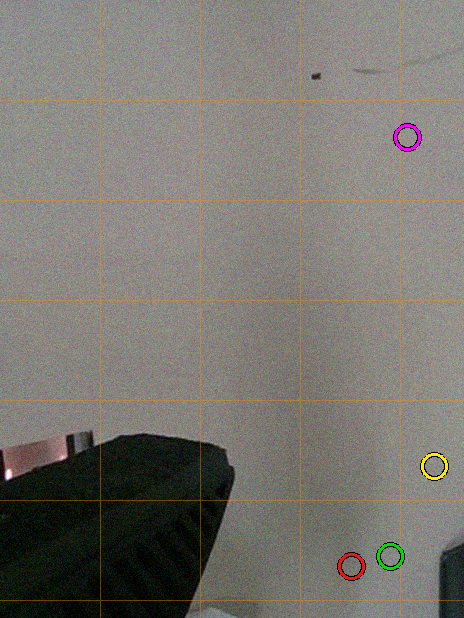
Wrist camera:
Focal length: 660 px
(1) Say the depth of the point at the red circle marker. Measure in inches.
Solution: The depth is 18.7 inches.
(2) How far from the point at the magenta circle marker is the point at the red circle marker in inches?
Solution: It comes to 11.7 inches.
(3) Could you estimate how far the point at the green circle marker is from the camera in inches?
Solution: The point at the green circle marker sits about 19.2 inches away.
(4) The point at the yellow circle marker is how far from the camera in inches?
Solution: About 19.1 inches.
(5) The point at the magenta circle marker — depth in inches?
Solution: That's 16.1 inches.
